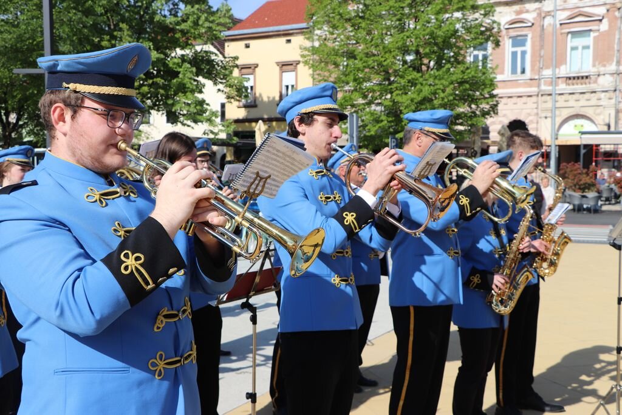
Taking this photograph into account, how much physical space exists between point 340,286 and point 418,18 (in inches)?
964

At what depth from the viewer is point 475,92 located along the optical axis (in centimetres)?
2589

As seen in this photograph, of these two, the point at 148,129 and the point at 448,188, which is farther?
the point at 148,129

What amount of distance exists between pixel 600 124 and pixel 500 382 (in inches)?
1176

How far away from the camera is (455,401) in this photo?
4652 mm

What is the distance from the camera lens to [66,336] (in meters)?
2.02

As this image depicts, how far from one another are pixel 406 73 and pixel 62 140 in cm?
2463

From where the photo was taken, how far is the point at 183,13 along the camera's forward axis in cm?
2442

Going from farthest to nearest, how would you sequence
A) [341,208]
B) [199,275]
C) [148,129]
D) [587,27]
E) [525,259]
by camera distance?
[148,129], [587,27], [525,259], [341,208], [199,275]

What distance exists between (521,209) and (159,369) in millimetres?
4057

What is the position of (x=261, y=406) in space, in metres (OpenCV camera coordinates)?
(-0.41, 1.65, 5.29)

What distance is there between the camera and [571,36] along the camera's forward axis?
3206 cm

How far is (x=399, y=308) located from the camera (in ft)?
13.8

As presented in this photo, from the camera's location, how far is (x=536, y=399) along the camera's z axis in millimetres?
5312

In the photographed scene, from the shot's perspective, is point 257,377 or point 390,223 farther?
point 257,377

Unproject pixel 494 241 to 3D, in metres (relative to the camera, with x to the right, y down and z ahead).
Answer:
(1.43, 0.27, 4.97)

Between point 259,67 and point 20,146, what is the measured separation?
34036mm

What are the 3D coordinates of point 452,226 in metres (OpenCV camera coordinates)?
(0.99, 0.13, 4.43)

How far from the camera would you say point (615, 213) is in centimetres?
2462

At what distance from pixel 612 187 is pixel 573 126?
19.6 ft

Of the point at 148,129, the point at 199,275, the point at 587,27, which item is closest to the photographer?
the point at 199,275

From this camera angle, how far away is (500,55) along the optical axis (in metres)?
33.3

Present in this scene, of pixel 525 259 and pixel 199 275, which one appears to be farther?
pixel 525 259
